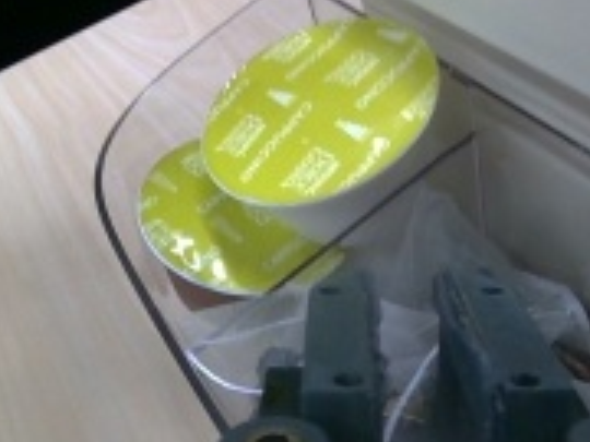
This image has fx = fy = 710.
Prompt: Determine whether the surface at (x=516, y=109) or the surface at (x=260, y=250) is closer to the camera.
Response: the surface at (x=516, y=109)

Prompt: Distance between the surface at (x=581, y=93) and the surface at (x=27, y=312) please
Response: approximately 25.7 centimetres

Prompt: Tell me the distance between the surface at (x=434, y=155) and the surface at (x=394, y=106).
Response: approximately 1.3 centimetres

